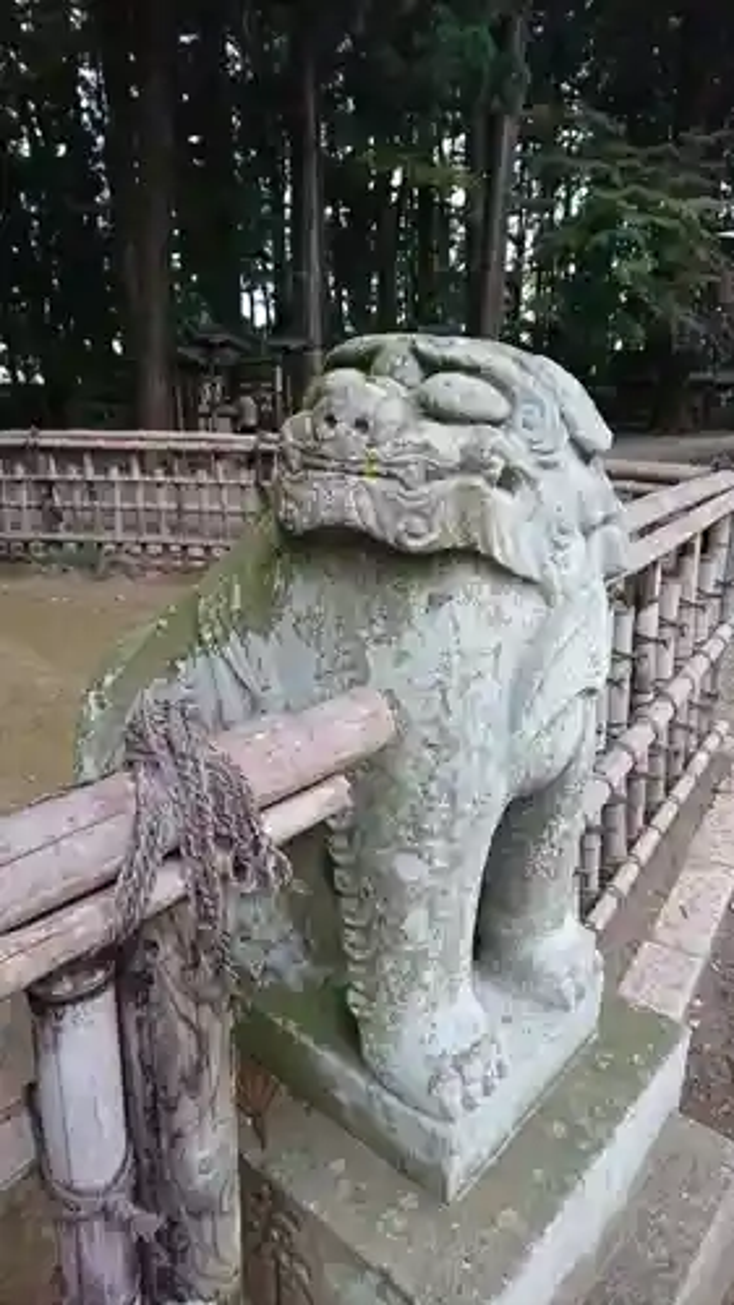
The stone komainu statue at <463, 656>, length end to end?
~2.5 ft
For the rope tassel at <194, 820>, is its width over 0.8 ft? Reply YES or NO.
NO
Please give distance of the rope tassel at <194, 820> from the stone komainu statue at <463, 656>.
~1.1 ft
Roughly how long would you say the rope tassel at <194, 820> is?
~0.8 ft
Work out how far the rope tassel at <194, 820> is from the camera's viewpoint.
~4.0 ft
